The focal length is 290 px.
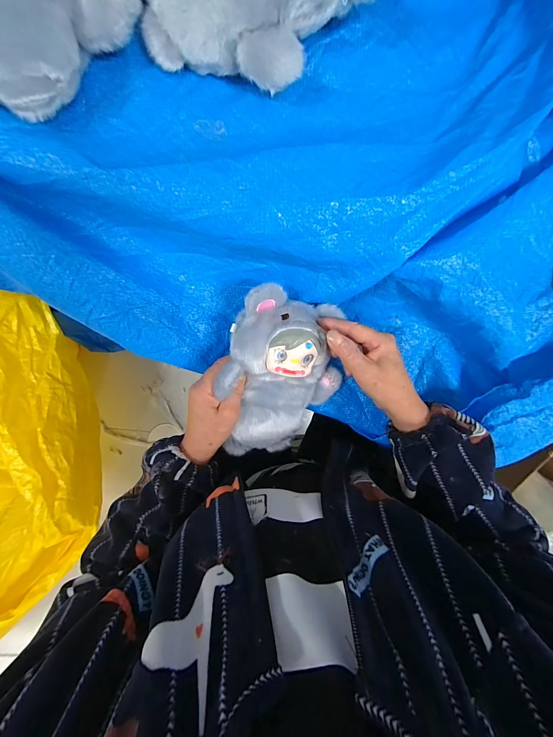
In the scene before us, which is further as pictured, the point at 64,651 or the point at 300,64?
the point at 300,64

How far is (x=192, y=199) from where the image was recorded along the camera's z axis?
24.5 centimetres

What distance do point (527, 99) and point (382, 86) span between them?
13.1 cm

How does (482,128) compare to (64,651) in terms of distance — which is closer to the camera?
(64,651)

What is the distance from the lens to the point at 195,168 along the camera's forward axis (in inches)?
9.38

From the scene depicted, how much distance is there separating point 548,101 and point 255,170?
26.8 centimetres

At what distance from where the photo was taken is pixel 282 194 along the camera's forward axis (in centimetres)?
24.5

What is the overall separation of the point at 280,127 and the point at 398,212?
0.14 meters

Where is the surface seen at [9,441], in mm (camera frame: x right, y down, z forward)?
(-475, 130, 512)

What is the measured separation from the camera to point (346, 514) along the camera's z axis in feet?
0.86

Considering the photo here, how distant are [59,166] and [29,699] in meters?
0.36

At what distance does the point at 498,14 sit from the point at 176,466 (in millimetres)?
565

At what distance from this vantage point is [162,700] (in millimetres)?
156

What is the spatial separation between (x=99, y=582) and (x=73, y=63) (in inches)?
16.96

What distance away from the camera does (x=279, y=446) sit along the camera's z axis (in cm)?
38.4

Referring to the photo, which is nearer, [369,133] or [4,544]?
[369,133]

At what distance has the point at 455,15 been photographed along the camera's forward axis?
0.933ft

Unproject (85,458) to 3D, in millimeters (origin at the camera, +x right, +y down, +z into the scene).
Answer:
(-364, 171, 549)

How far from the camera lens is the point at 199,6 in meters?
0.22

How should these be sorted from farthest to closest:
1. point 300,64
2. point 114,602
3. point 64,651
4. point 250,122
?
point 250,122 > point 300,64 > point 114,602 > point 64,651

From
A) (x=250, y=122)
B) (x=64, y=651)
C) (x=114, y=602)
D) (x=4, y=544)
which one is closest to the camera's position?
(x=64, y=651)

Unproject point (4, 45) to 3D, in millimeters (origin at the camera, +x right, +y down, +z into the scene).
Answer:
(-186, -220, 196)

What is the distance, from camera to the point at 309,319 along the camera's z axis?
12.36 inches
